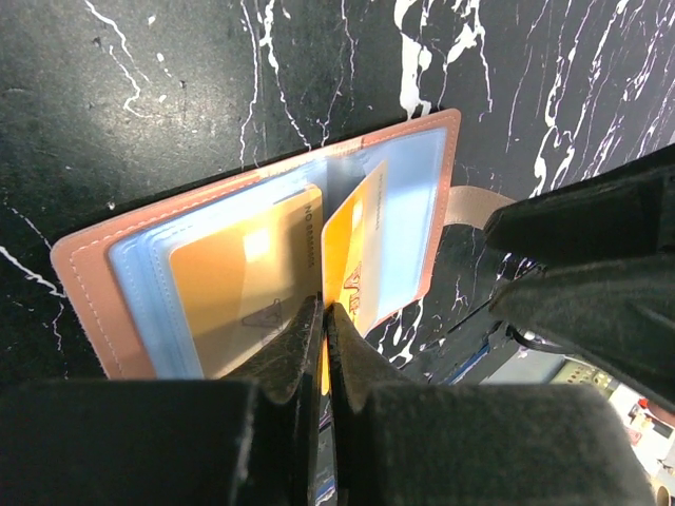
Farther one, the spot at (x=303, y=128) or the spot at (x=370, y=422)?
The spot at (x=303, y=128).
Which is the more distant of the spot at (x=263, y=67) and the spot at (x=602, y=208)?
The spot at (x=602, y=208).
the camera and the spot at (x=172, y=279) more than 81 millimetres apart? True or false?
True.
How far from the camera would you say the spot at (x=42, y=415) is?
32 millimetres.
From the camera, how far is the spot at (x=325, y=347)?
131 millimetres.
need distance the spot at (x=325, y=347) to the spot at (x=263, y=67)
84 millimetres.
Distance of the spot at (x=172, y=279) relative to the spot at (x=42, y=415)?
82 millimetres.
